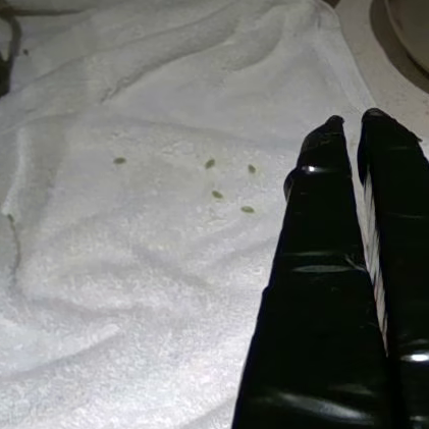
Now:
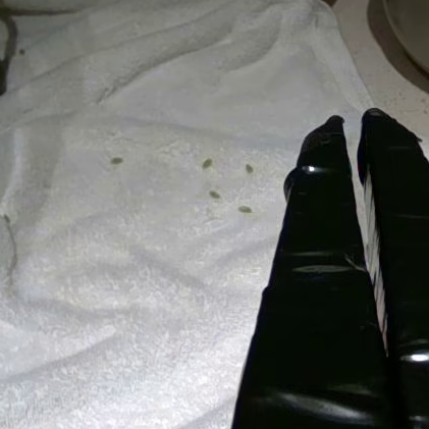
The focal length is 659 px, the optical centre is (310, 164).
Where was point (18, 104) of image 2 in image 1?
[22, 104]
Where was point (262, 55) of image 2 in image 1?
[264, 56]
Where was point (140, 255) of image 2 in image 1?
[143, 254]
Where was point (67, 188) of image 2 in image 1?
[71, 187]
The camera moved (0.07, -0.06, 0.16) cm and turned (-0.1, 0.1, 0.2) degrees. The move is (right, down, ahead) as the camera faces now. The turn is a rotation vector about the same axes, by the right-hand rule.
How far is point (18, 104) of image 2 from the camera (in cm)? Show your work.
In image 1: (22, 104)
Lens distortion: small
With the camera's turn undone = (22, 104) rotated by (0.1, -0.1, -0.2) degrees = (20, 104)
Disparity in x = 20 − 18 = 2 px, too small to triangulate
Depth by eye ≈ 47.6 cm
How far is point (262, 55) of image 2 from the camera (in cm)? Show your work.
In image 1: (264, 56)
Lens distortion: small
With the camera's turn undone = (264, 56) rotated by (0.1, -0.1, -0.2) degrees = (262, 55)
Disparity in x = 262 − 262 = 0 px, too small to triangulate
Depth by eye ≈ 53.9 cm
